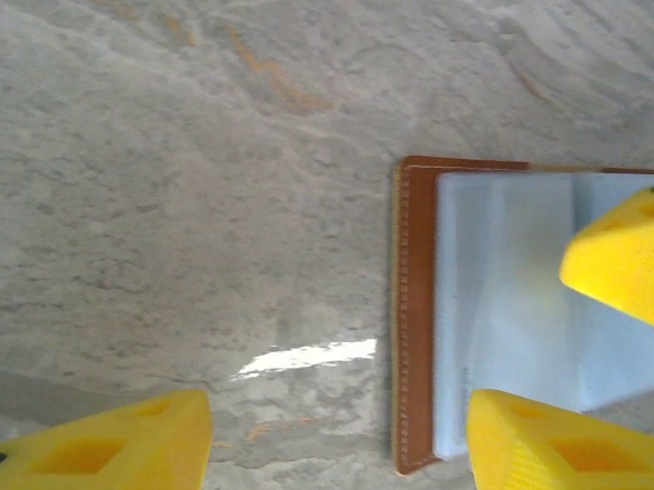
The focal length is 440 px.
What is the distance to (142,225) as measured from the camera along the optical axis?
106 mm

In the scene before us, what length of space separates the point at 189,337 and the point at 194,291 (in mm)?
12

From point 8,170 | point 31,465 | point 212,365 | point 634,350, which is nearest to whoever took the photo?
point 31,465

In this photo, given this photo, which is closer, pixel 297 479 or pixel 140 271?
pixel 140 271

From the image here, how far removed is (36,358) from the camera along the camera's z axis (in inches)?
3.90

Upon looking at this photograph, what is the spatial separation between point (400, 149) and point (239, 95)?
0.172 feet

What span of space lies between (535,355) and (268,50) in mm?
137

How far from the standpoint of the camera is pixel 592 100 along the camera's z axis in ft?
0.576

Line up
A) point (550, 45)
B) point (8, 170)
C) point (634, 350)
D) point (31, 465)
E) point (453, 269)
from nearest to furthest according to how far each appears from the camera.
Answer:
point (31, 465) < point (8, 170) < point (453, 269) < point (550, 45) < point (634, 350)

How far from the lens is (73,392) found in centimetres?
10.3

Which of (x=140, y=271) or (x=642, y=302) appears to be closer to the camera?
(x=140, y=271)

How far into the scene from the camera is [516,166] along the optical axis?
6.13 inches

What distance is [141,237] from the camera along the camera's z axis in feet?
0.348

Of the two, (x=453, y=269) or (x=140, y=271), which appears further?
(x=453, y=269)

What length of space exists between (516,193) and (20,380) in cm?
14.9

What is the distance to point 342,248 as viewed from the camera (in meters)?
0.131

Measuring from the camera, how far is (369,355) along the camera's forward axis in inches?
5.52

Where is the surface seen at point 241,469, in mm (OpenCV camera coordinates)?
(-25, 65, 125)

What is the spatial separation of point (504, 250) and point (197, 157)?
0.340 feet

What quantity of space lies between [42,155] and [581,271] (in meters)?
0.147

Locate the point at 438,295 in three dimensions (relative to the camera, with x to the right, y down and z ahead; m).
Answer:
(0.036, 0.016, 0.139)

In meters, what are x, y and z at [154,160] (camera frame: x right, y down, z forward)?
(-0.042, -0.020, 0.105)

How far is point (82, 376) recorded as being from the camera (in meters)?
0.104
